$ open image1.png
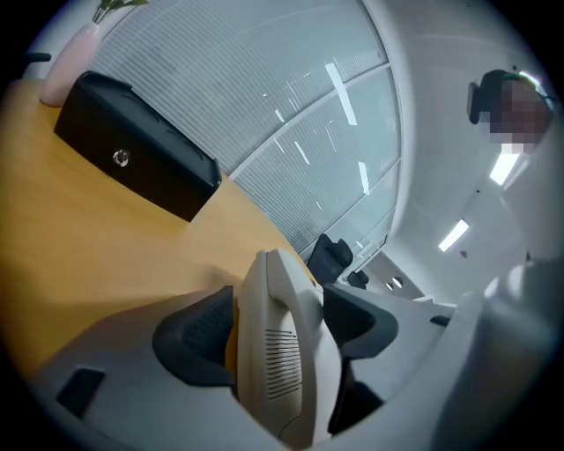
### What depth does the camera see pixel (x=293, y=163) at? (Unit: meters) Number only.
0.820

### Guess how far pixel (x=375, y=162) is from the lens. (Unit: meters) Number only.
1.127

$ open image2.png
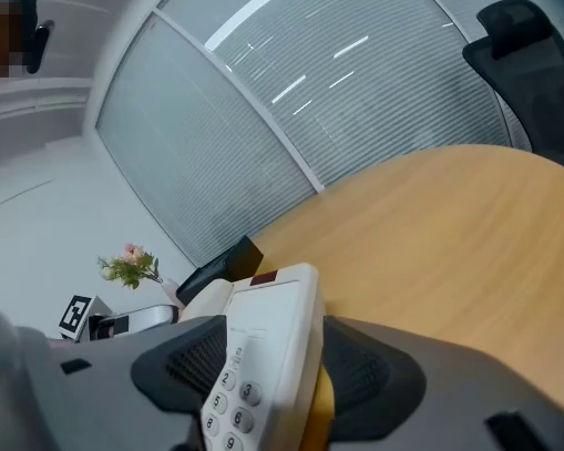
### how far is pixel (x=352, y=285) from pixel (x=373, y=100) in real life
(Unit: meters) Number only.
0.789

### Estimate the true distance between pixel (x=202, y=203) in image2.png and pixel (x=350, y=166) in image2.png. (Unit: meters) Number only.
0.848

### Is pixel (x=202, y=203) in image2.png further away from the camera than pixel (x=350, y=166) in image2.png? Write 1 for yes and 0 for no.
1

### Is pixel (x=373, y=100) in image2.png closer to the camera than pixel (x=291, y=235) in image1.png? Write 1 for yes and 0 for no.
1

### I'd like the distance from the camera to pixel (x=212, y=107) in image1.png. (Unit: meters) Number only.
0.460

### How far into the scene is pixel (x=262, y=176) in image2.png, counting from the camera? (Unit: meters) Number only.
0.828

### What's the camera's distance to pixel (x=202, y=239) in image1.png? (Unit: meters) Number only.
0.180

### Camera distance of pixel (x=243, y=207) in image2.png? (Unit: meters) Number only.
0.921

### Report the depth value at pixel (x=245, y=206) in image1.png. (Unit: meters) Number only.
0.499

